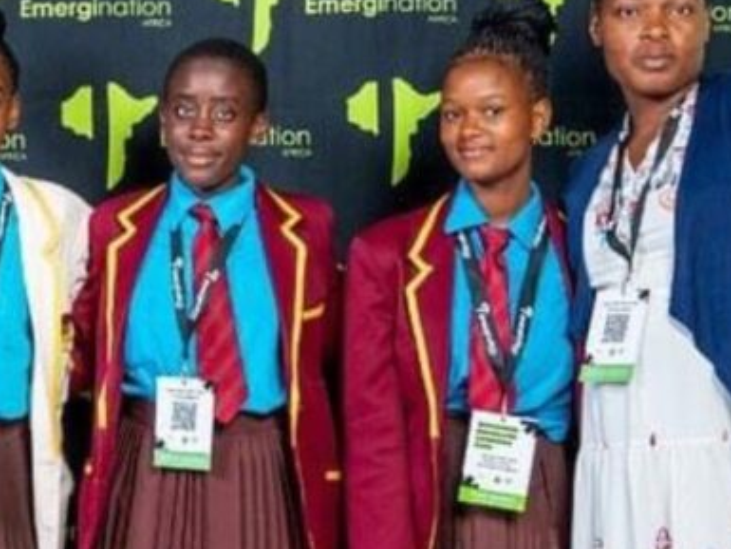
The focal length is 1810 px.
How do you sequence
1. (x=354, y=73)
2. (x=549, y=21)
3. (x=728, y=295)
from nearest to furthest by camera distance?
(x=728, y=295) → (x=549, y=21) → (x=354, y=73)

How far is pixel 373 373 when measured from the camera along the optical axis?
2.91 metres

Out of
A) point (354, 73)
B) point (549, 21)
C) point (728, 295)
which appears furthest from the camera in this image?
point (354, 73)

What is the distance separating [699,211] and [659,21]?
0.97 ft

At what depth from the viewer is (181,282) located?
3.01m

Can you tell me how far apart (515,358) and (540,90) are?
0.45 metres

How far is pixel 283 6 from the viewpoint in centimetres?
376

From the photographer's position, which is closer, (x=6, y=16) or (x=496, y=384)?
(x=496, y=384)

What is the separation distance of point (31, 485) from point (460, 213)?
2.83 ft

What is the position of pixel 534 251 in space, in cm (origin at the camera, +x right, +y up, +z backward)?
(27, 4, -299)

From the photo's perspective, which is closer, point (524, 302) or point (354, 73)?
point (524, 302)

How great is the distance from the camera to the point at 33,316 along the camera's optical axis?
3.05m

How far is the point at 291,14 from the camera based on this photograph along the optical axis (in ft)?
12.3

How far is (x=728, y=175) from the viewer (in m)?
2.66

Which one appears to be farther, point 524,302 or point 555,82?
point 555,82

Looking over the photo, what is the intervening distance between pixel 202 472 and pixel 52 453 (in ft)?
0.94

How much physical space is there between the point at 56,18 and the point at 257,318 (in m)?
1.04

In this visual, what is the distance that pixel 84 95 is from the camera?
3.71m

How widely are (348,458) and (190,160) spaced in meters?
0.57

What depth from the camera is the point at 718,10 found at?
3.82 meters

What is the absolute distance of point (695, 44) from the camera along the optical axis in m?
2.77

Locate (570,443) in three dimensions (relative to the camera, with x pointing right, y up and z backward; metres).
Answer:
(0.33, -0.27, -2.98)

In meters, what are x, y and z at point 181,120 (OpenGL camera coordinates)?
(-0.31, 0.26, -3.04)
